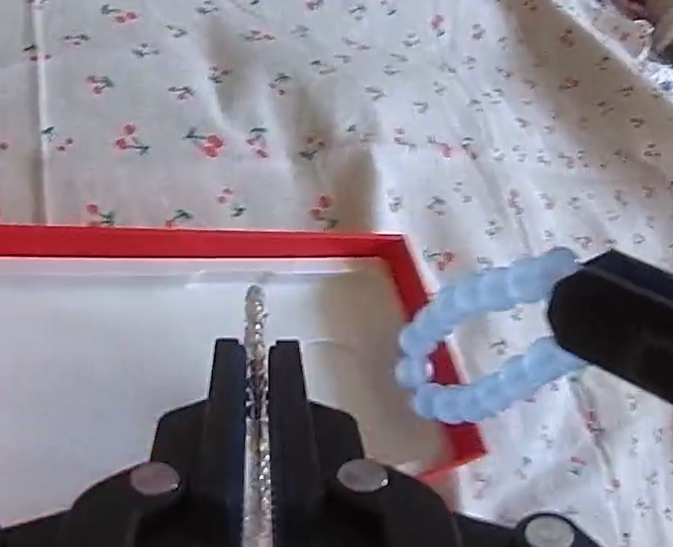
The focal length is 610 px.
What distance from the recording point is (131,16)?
0.28 metres

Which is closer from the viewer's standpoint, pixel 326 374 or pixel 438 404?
pixel 438 404

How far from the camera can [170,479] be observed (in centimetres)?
7.8

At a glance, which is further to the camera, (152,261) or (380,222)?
(380,222)

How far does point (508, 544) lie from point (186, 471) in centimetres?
4.5

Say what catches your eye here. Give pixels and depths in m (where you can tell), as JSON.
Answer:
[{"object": "red box", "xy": [413, 277], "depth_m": 0.232}, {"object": "clear beaded bracelet", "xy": [256, 317]}]

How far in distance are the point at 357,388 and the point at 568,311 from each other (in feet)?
0.34

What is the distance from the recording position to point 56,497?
0.460 ft

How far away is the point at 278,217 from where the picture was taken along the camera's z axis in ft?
0.91

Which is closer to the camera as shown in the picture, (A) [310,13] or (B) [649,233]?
(A) [310,13]

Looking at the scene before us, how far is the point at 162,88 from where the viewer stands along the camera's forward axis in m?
0.26

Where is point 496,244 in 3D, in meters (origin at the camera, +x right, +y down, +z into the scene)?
(0.096, -0.016, 0.355)

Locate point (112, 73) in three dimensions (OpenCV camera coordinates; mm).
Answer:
(-100, -89, 248)

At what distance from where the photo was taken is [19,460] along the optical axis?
13.9cm

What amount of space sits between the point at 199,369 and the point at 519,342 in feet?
0.67

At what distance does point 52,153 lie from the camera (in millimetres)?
220

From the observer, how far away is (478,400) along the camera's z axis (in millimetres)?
147

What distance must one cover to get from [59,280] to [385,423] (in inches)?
4.73
